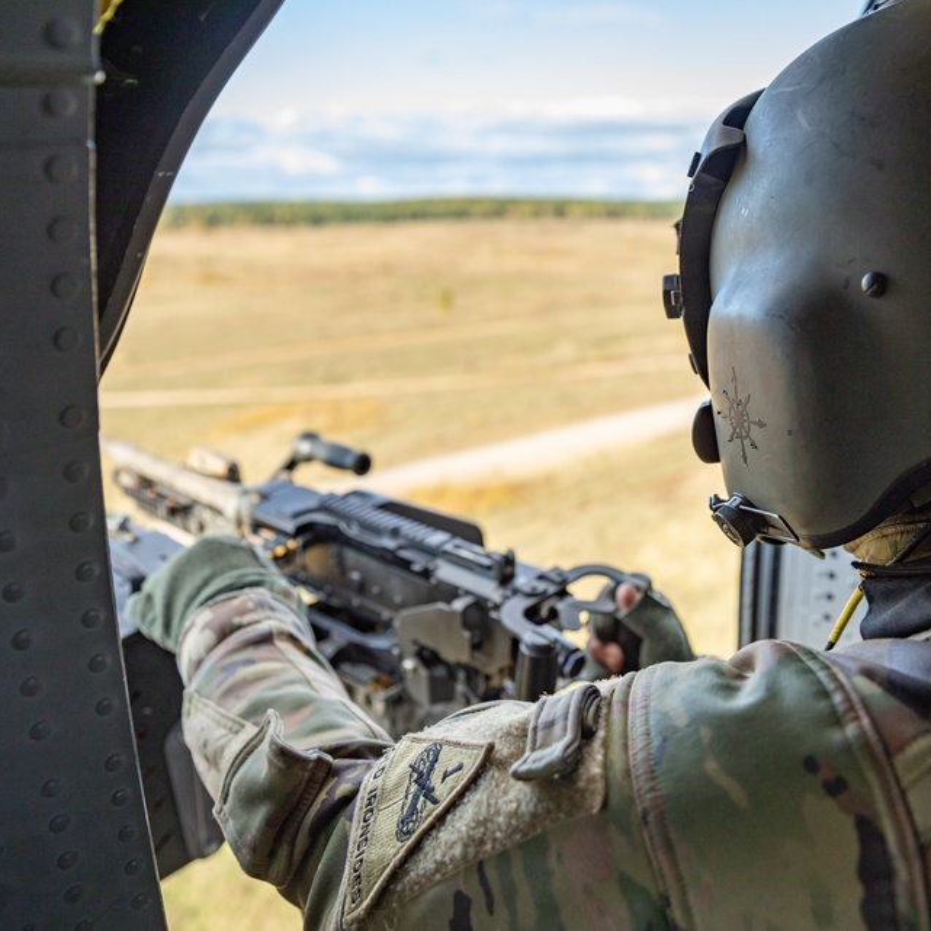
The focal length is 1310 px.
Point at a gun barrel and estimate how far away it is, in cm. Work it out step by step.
Location: (183, 481)
Edges: (100, 443), (250, 511)
Size in the image = sqrt((250 - 100)^2 + (511 - 443)^2) = 165 px
Real size: about 19.9 cm
Depth = focal length * real size / size in the image = 1310 * 19.9 / 165 = 158.0 cm
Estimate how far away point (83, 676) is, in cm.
58.4
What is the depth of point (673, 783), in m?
0.55
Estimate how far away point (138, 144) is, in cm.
64.6
